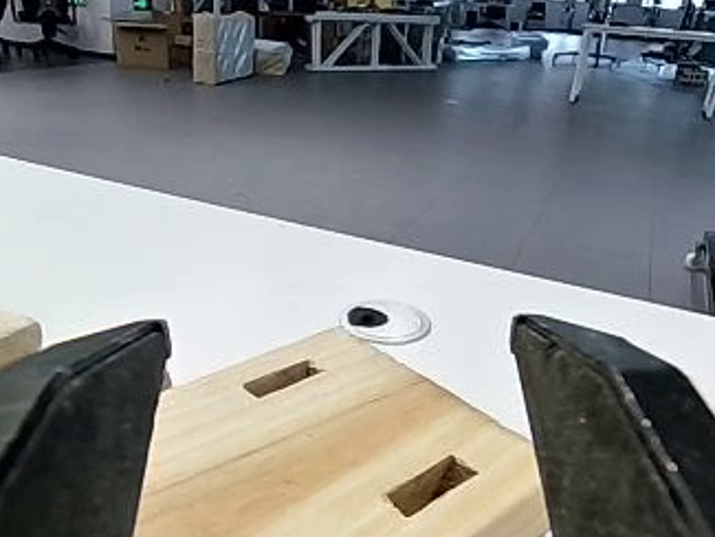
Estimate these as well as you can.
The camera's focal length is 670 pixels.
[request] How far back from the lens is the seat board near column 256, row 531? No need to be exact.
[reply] 8 inches
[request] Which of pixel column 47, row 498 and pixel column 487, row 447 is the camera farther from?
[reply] pixel column 487, row 447
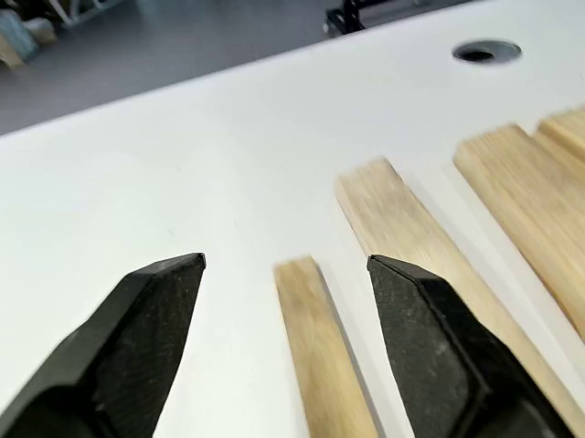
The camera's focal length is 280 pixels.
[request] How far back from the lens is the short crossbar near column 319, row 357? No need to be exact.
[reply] 5 inches
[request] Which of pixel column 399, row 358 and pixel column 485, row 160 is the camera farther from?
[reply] pixel column 485, row 160
